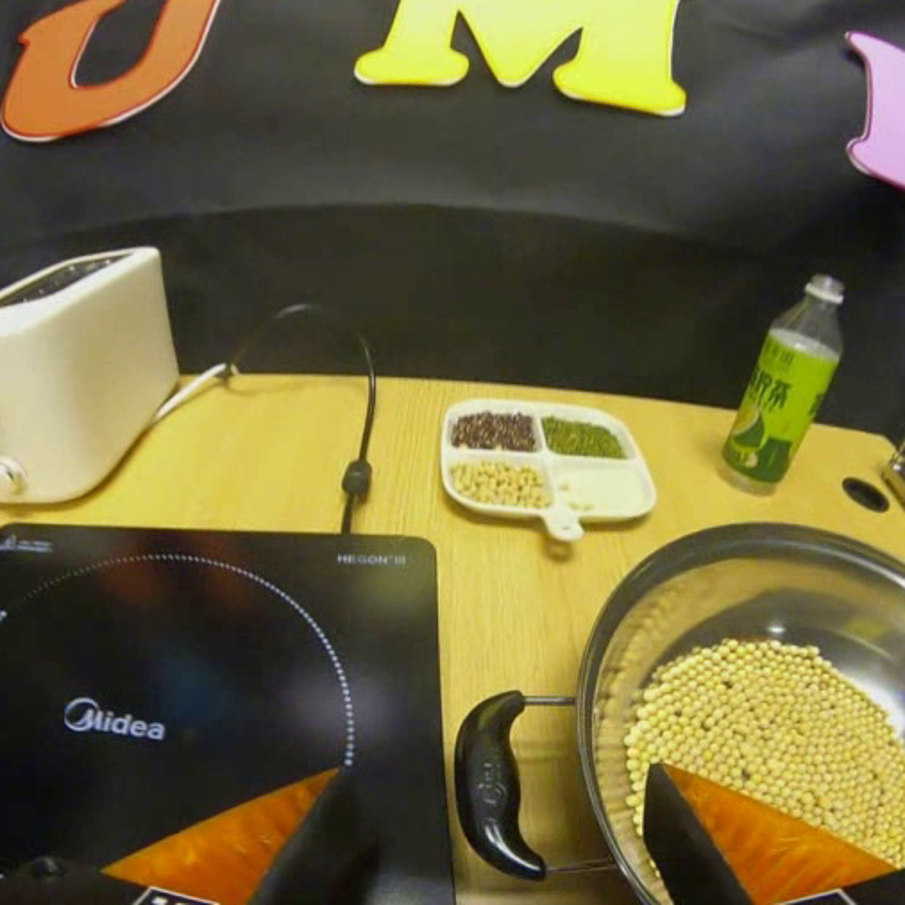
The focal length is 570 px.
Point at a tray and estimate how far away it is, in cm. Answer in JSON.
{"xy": [598, 485], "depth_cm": 41.9}
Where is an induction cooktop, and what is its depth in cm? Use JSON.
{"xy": [160, 669], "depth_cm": 19.8}
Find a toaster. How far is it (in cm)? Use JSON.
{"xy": [58, 369], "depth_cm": 26.4}
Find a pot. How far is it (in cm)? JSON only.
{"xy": [787, 583], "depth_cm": 30.9}
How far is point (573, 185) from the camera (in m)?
0.475
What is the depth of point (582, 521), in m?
0.386
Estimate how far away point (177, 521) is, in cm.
34.1
